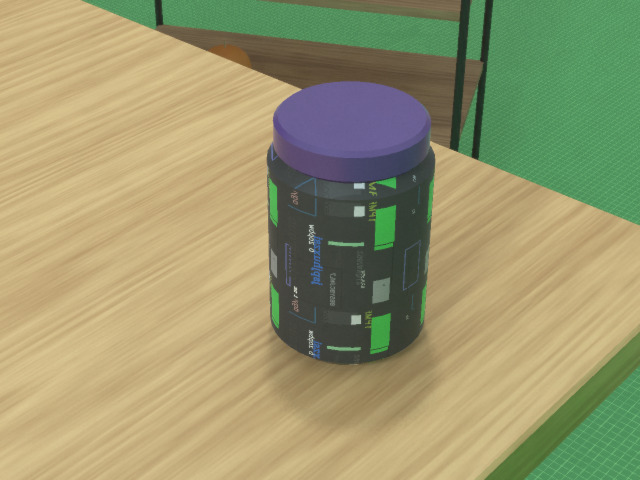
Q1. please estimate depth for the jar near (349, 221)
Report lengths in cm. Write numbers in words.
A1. forty-nine centimetres

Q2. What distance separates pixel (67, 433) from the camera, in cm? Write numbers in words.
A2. fifty centimetres

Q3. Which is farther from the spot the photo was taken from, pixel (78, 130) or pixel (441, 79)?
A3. pixel (441, 79)

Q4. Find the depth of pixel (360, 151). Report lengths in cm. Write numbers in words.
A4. forty-seven centimetres

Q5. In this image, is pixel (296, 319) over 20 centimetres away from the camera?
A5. yes

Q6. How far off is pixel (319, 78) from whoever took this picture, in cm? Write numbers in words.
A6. one hundred seventy-five centimetres

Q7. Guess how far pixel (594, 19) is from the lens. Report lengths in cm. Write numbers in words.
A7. two hundred forty-six centimetres

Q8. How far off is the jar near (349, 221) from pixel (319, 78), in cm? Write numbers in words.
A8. one hundred twenty-nine centimetres

